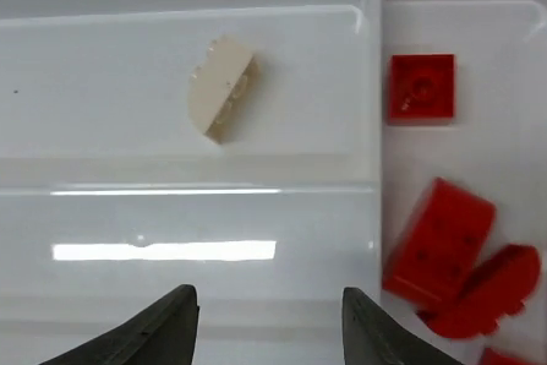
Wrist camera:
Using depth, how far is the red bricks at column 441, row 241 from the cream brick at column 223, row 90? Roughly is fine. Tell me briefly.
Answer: About 128 mm, straight-line.
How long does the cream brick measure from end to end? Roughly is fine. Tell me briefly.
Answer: Best guess, 48 mm.
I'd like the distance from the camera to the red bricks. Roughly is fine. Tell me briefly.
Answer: 224 mm from the camera.
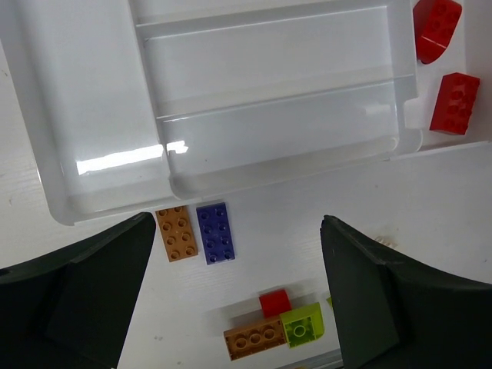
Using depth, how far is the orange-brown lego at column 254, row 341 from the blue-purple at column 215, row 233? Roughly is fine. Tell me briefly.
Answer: About 127 mm, straight-line.
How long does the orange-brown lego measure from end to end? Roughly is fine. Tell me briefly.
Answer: Best guess, 64 mm.
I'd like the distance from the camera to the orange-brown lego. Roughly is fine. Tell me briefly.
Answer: 330 mm from the camera.
